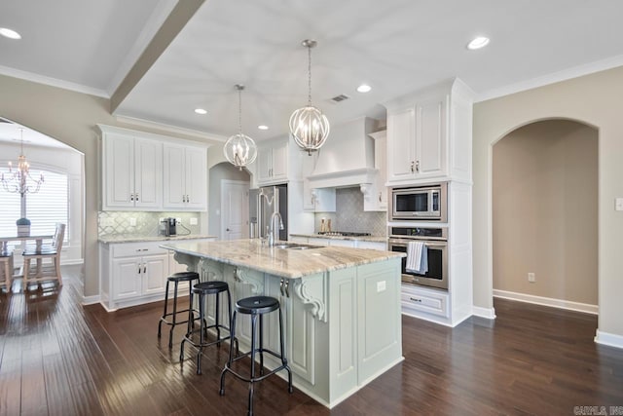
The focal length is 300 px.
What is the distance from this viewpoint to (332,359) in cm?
203

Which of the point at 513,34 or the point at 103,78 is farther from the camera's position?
the point at 103,78

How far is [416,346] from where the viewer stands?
9.58ft

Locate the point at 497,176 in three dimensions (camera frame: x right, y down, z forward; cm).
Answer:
(284, -48, 453)

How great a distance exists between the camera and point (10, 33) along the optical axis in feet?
9.74

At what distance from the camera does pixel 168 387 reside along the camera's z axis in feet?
7.33

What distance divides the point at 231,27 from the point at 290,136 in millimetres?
3248

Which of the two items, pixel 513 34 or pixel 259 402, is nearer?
pixel 259 402

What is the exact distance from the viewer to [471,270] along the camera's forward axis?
3.81 metres

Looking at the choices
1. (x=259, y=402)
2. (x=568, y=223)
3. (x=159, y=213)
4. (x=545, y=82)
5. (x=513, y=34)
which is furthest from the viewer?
(x=159, y=213)

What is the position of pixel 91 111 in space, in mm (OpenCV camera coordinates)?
(-3195, -1402, 4324)

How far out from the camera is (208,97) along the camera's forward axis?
3807 millimetres

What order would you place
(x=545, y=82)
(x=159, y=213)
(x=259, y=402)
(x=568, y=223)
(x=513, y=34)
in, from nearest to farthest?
(x=259, y=402), (x=513, y=34), (x=545, y=82), (x=568, y=223), (x=159, y=213)

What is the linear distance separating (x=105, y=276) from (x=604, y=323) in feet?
19.7

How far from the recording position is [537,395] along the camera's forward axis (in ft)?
6.94

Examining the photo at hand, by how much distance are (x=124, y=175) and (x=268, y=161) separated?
2537 millimetres

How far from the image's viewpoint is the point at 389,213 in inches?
157

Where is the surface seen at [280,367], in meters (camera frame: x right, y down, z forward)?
(-0.22, 1.16, 2.16)

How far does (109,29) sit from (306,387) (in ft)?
12.3

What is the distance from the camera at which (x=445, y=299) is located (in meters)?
3.47

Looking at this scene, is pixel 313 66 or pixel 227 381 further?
pixel 313 66

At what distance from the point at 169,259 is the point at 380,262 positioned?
345 centimetres

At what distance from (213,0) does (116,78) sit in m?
2.72
